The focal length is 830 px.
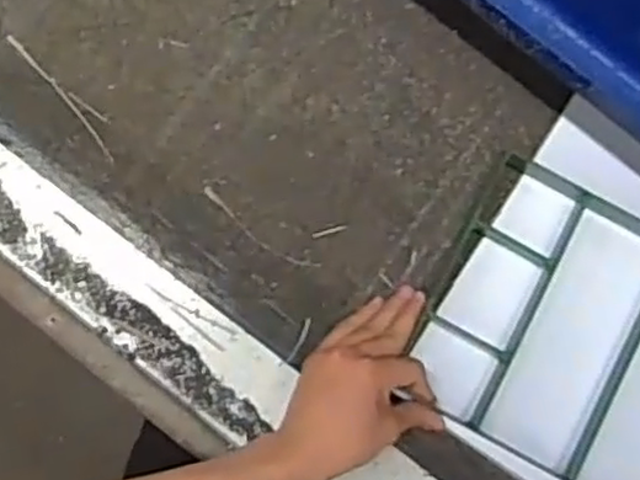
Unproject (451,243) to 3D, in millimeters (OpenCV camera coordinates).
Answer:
(102, 2, 670)

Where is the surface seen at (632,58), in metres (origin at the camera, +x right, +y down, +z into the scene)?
(0.202, -0.119, 0.559)

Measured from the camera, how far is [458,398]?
0.66m

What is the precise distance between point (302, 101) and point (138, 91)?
13.2 cm

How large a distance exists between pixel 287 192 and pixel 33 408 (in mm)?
1003

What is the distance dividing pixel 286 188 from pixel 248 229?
0.04 m

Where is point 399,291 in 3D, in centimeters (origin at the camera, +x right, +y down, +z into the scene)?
(6.1, 4.0, 66.4)

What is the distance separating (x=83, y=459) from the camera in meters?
1.49

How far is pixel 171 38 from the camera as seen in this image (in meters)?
0.66

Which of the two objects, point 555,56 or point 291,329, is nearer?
point 555,56

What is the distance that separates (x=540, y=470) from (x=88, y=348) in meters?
0.36

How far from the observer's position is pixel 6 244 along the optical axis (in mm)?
649

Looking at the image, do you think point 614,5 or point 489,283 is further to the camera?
point 489,283

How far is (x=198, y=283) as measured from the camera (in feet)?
2.12

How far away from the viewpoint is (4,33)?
64.2cm

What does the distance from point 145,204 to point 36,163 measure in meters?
0.09

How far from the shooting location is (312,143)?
2.198 feet

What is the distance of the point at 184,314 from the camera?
0.66 meters

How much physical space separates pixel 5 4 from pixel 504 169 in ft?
1.39

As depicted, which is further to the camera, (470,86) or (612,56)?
(470,86)

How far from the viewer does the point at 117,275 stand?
0.66 m
